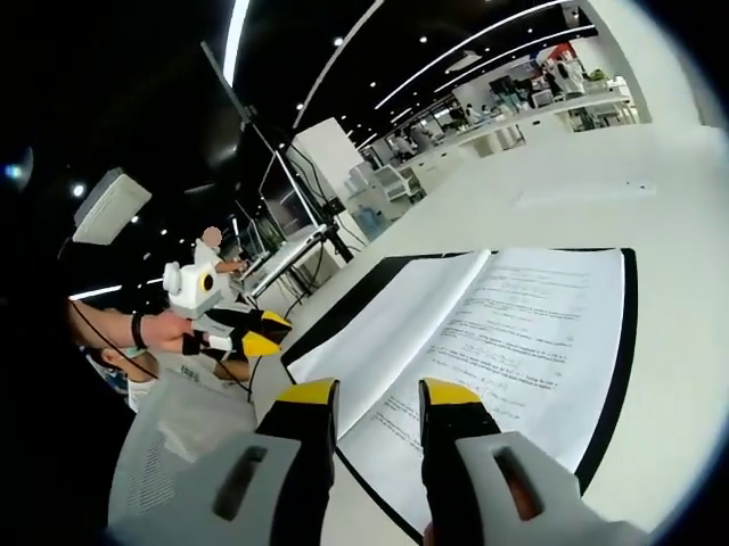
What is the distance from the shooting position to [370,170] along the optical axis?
12.140ft

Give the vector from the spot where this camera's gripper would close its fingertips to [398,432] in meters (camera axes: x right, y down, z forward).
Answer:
(0.016, 0.065, 0.042)

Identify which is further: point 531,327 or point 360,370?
point 360,370

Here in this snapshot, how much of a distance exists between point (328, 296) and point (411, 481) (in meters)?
0.478

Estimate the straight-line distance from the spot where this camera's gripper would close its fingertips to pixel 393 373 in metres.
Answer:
0.114

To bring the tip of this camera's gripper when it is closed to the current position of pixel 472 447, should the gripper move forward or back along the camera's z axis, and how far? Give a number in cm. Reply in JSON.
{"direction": "back", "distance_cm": 7.0}

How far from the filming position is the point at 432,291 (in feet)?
1.048

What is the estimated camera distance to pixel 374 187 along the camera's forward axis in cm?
359.0

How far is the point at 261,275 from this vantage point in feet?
2.100

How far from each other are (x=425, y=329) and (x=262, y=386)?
1.054 feet

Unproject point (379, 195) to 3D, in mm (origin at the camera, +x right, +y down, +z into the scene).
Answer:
(91, -1318, 3634)

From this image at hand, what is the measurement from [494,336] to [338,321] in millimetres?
291

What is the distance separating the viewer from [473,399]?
8.6 cm

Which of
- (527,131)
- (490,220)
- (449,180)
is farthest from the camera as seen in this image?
(527,131)

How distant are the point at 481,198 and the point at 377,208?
3.547 meters

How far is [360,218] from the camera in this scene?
13.389 ft

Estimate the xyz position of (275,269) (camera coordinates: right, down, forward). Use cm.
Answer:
(-24.3, -2.3, 55.6)

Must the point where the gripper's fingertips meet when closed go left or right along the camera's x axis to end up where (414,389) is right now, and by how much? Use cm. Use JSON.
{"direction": "right", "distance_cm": 3.2}

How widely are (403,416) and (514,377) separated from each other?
0.096 metres

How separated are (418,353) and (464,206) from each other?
434 mm

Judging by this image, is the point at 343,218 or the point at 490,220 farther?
the point at 343,218

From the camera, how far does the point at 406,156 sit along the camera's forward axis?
4.498 m

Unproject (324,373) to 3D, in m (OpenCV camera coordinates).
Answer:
(-0.069, 0.131, 0.306)

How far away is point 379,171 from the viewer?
10.709 ft

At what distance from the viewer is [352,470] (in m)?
0.161

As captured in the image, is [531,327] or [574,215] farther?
[574,215]

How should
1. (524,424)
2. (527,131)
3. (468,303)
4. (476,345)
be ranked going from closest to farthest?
(524,424), (476,345), (468,303), (527,131)
